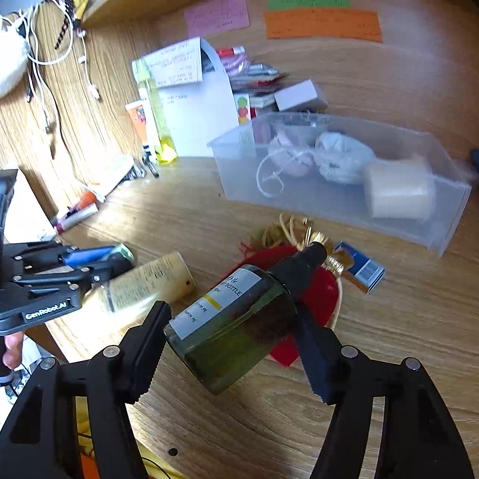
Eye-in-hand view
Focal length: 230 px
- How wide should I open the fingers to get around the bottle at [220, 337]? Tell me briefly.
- Around 3.7 cm, I'd say.
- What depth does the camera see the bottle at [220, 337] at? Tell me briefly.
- Roughly 8.4 cm.
